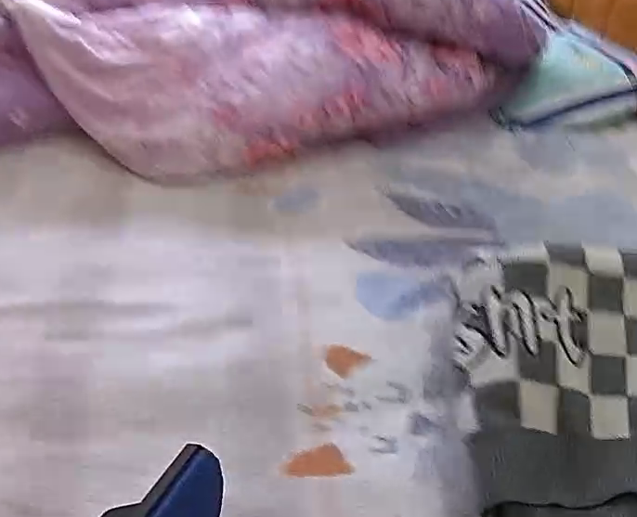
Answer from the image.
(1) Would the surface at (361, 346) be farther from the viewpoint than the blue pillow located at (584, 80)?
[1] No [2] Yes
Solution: 1
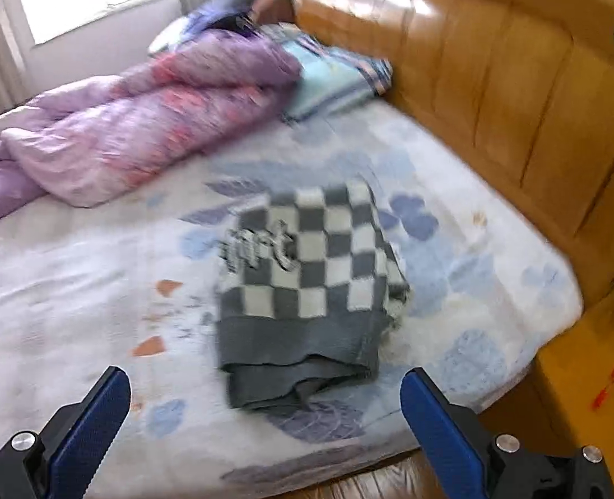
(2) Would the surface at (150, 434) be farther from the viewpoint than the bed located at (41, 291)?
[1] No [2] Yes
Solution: 1
